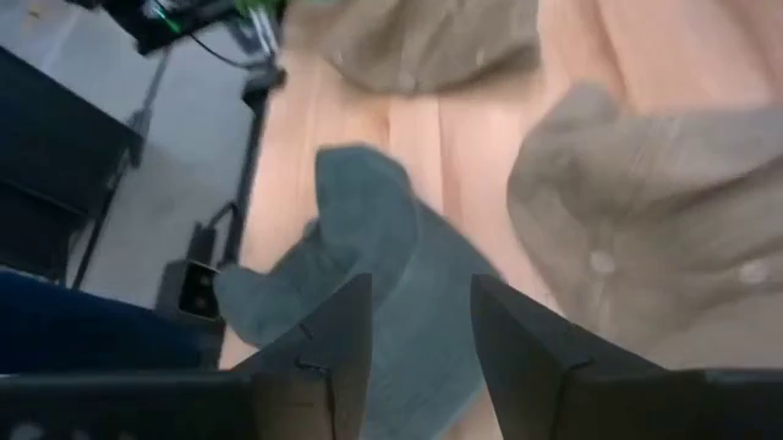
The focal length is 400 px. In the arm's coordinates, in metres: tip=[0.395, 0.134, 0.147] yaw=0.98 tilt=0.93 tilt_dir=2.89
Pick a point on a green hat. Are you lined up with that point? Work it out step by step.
Green hat: pixel (368, 262)
Spot straight below the gripper: (515, 368)
Offset right in the image ≈ -0.074 m
Offset up in the image ≈ 0.062 m
Image right, in the arm's axes = (cos(yaw), sin(yaw)) = (cos(0.98), sin(0.98)) = (0.557, 0.830)
Image up, in the arm's axes = (-sin(yaw), cos(yaw)) = (-0.830, 0.557)
Move = offset right × image right + offset up × image up = -0.074 × (0.557, 0.830) + 0.062 × (-0.830, 0.557) = (-0.093, -0.027) m
New position = tip + move = (0.395, 0.134) + (-0.093, -0.027) = (0.302, 0.107) m
Length of the move = √((-0.093)² + (-0.027)²) = 0.097 m
Lined up (within 0.02 m)? 0.097 ≥ 0.02, so no
